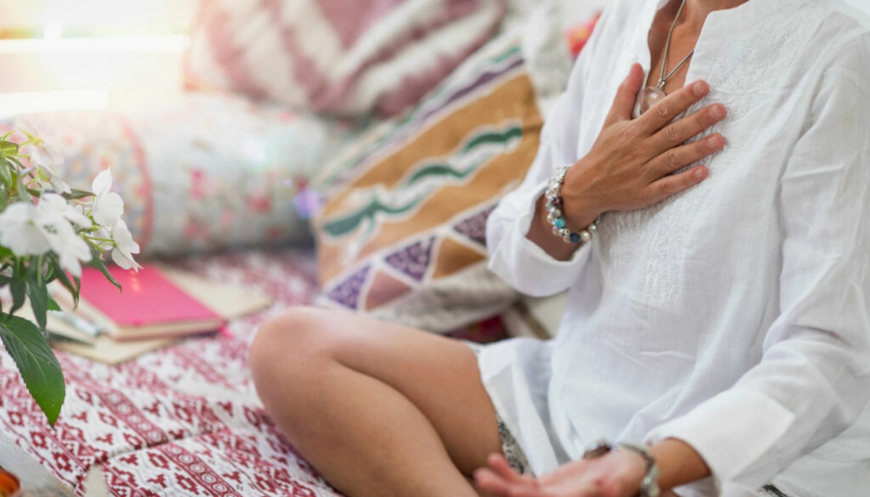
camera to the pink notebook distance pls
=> 1.81 m
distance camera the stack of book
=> 1.79 m
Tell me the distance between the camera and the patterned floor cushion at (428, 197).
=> 1.90 m
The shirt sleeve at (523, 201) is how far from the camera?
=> 1.46 m
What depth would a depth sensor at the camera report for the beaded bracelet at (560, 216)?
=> 1.41 m
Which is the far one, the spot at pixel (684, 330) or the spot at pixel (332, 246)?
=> the spot at pixel (332, 246)
